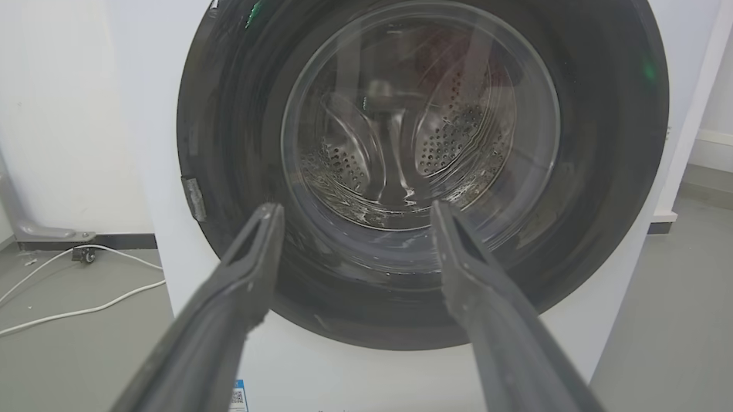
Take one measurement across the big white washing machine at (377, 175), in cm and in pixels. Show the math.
Real span: about 55.8 cm
Opposite edges: (143, 175), (662, 175)
Span in the image = 662 - 143 = 519 px
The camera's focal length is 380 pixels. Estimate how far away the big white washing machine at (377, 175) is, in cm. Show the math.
Depth = focal length * real span / span in the image = 380 * 55.8 / 519 = 40.9 cm
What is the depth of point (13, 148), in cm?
98.7
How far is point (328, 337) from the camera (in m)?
0.477
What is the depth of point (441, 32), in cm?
38.6
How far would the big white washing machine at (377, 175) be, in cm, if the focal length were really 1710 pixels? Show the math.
Depth = focal length * real span / span in the image = 1710 * 55.8 / 519 = 183.8 cm
